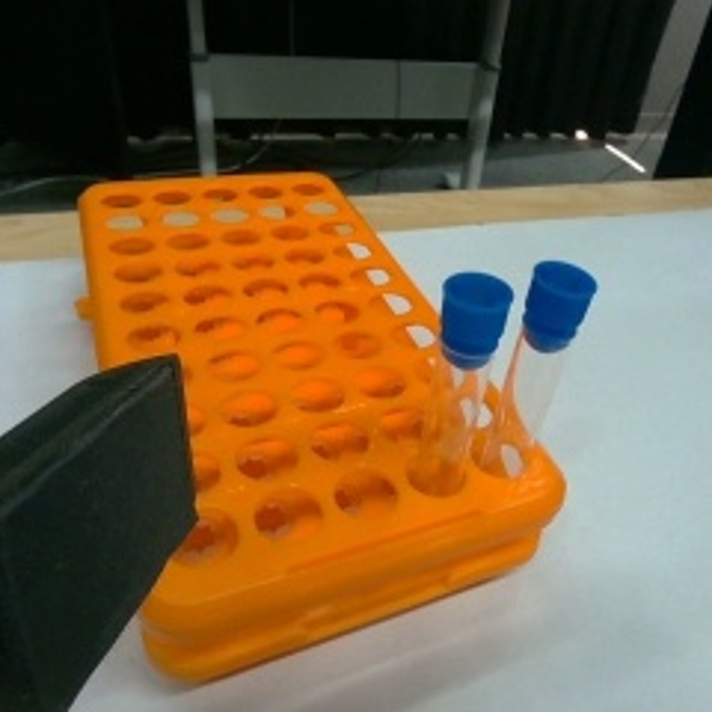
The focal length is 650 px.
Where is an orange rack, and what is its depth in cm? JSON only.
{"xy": [247, 277], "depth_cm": 26.4}
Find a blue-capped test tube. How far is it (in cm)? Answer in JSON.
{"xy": [562, 292], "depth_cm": 15.6}
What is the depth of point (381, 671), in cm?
19.3
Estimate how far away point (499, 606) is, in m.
0.22
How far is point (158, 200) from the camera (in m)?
0.31
